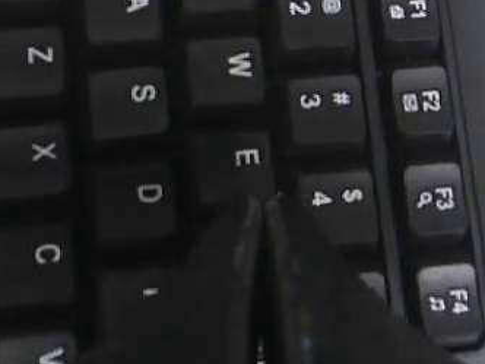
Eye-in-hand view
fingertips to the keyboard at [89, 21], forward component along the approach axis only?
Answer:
I'd say 0.034 m.
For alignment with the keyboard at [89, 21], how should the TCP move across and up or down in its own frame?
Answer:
Shift 0.033 m to the left and 0.036 m up.
